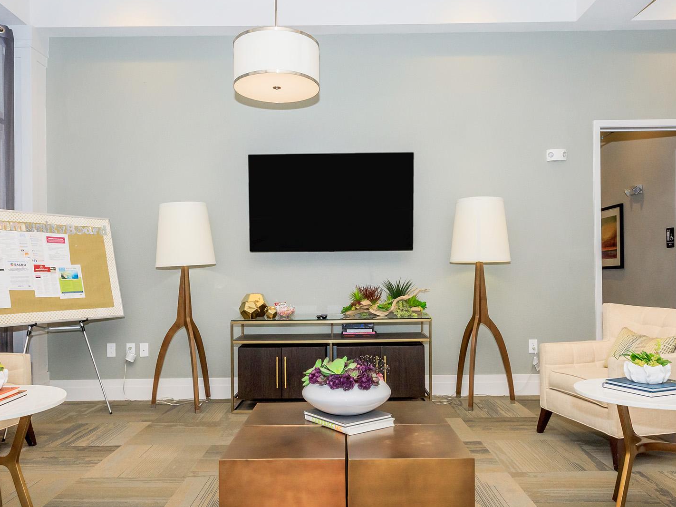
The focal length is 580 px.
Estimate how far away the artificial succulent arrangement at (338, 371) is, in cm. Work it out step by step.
Opposite edges: (303, 373), (385, 375)
True span ≈ 31.3 cm
Span in pixels = √((385 − 303)² + (375 − 373)²) = 82 px
Distance from the camera = focal length × true span / span in pixels = 580 × 31.3 / 82 = 221.4 cm
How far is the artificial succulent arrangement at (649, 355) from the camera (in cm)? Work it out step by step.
Opposite edges: (626, 359), (661, 343)
True span ≈ 15.2 cm
Span in pixels = √((661 − 626)² + (359 − 343)²) = 38 px
Distance from the camera = focal length × true span / span in pixels = 580 × 15.2 / 38 = 232.0 cm
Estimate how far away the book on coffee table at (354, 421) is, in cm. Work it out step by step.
Opposite edges: (305, 419), (394, 421)
True span ≈ 33.5 cm
Span in pixels = √((394 − 305)² + (421 − 419)²) = 89 px
Distance from the camera = focal length × true span / span in pixels = 580 × 33.5 / 89 = 218.3 cm
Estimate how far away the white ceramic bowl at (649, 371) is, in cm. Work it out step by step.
Opposite edges: (622, 370), (670, 374)
True span ≈ 18.5 cm
Span in pixels = √((670 − 622)² + (374 − 370)²) = 48 px
Distance from the camera = focal length × true span / span in pixels = 580 × 18.5 / 48 = 223.5 cm
